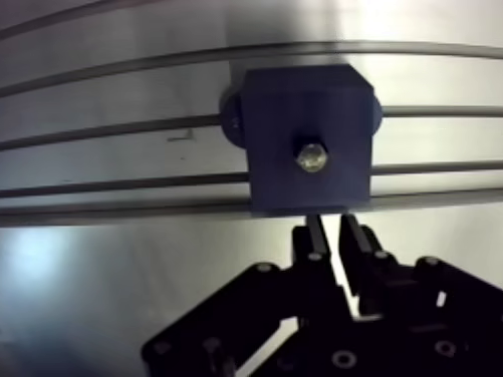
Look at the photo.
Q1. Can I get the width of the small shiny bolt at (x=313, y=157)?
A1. 1.6 cm

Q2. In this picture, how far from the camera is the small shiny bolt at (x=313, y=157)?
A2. That's 21.2 cm.

